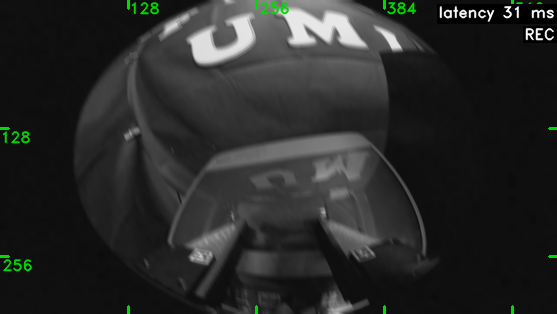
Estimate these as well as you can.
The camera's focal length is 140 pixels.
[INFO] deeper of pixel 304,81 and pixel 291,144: pixel 304,81
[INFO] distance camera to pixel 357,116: 0.487 m
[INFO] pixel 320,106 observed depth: 0.478 m
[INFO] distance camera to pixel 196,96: 0.448 m
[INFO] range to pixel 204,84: 0.421 m
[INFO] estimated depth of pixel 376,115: 0.478 m
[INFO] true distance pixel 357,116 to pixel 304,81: 0.261 m
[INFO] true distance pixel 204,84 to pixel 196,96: 0.067 m
